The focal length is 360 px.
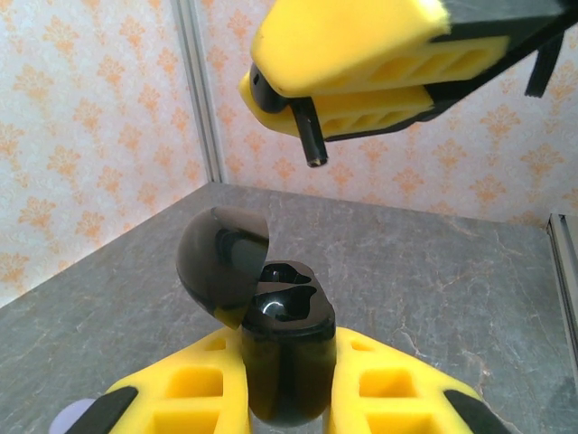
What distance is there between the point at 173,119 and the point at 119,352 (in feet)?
1.764

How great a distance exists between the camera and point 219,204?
76.8 cm

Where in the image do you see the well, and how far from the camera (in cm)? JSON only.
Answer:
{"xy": [287, 303], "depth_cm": 7.9}

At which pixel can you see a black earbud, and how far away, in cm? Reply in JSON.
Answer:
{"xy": [309, 136], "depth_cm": 8.7}

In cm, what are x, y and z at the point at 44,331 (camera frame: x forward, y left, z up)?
(46.7, 31.8, -15.0)

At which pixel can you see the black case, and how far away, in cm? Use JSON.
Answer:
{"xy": [284, 371], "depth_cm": 6.7}

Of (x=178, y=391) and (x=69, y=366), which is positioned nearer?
(x=178, y=391)

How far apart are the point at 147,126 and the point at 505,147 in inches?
26.82

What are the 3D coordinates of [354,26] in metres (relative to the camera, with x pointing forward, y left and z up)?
(0.073, -0.015, 0.040)

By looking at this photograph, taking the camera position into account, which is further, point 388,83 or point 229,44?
point 229,44

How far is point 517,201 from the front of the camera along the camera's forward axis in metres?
0.629

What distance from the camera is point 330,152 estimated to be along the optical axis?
2.501 ft

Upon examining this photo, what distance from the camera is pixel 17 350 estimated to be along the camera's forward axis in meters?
0.441

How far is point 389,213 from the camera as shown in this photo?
664mm

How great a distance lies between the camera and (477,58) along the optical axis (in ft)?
0.296

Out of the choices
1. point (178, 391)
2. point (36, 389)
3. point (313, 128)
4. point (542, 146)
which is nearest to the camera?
point (178, 391)

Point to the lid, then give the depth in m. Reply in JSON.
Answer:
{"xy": [221, 262], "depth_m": 0.065}

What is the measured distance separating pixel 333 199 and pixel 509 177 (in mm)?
319

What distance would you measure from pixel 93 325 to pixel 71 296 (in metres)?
0.092

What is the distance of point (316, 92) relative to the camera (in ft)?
0.269

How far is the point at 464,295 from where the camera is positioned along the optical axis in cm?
45.7
